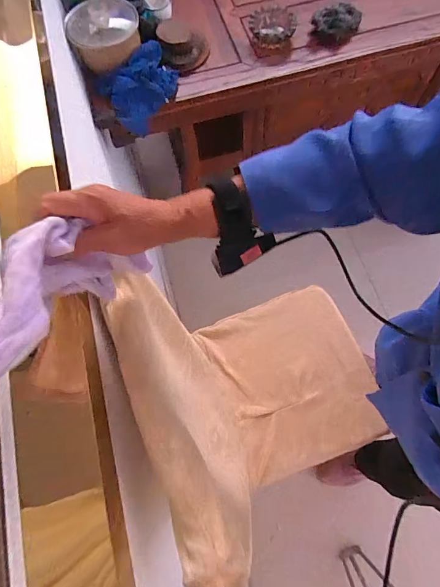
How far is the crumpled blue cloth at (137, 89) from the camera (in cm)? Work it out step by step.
Edges: (116, 118), (178, 72)
Real size ≈ 18.5 cm
Size in pixels = √((178 - 116)² + (118 - 72)²) = 77 px
Focal length ≈ 360 px
Distance from the camera = focal length · real size / size in pixels = 360 · 18.5 / 77 = 86.5 cm
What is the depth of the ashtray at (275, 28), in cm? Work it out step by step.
Edges: (248, 26), (297, 26)
Real size ≈ 12.4 cm
Size in pixels = 297 - 248 = 49 px
Distance from the camera = focal length · real size / size in pixels = 360 · 12.4 / 49 = 91.1 cm
